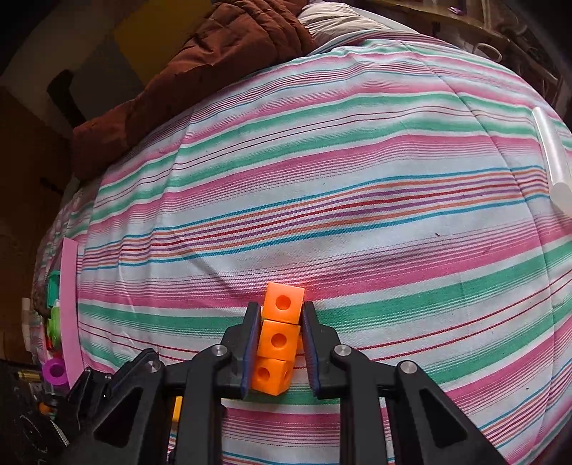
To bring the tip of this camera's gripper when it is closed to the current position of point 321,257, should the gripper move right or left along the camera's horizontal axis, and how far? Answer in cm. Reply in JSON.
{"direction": "right", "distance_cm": 2.4}

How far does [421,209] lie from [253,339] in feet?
0.417

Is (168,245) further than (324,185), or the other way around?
(168,245)

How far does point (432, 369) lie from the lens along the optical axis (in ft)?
0.291

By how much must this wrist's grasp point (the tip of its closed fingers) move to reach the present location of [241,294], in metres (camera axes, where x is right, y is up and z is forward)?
(-0.027, 0.007, 0.012)

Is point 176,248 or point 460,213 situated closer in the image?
point 460,213

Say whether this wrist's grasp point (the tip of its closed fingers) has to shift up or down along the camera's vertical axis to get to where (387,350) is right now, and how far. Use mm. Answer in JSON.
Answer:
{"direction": "down", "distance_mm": 19}

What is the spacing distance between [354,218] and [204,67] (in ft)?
0.950

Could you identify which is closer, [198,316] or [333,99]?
[198,316]

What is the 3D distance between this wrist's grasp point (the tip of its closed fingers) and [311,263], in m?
0.033

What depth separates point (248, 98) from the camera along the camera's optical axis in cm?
21.7

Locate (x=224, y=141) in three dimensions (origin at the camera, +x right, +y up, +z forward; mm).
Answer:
(-58, 111, 200)

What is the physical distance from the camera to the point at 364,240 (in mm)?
128

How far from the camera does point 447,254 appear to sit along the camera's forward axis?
0.108 metres

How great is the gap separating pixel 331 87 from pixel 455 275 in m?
0.213

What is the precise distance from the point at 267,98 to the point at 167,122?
0.559ft

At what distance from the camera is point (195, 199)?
0.606ft

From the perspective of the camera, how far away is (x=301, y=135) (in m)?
0.172

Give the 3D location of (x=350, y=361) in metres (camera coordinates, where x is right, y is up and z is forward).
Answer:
(0.026, -0.041, 0.070)

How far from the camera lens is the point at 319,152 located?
161mm

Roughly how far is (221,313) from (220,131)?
7.40 inches

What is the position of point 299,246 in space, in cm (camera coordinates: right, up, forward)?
(1.1, 0.2, 14.0)

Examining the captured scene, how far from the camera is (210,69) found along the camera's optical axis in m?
0.217

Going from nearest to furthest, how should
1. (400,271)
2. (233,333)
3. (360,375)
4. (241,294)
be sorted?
(360,375), (233,333), (400,271), (241,294)

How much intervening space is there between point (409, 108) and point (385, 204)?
4.56 inches

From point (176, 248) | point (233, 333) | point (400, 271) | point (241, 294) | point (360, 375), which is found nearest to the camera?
point (360, 375)

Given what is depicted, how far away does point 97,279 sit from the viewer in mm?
199
